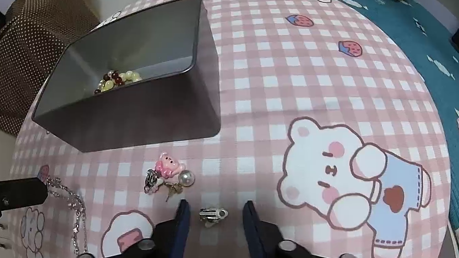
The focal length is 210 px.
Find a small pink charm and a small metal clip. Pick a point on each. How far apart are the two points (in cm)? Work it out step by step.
Small pink charm: at (167, 166), depth ~ 14.7 cm
Small metal clip: at (211, 215), depth ~ 12.9 cm
Gap in the image plane ~ 4.3 cm
Depth gap = 14.7 - 12.9 = 1.8 cm
Total distance = sqrt(gap in the image plane**2 + depth gap**2) = sqrt(4.3**2 + 1.8**2) = 4.7 cm
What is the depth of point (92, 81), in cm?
19.7
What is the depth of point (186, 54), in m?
0.188
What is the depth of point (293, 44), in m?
0.175
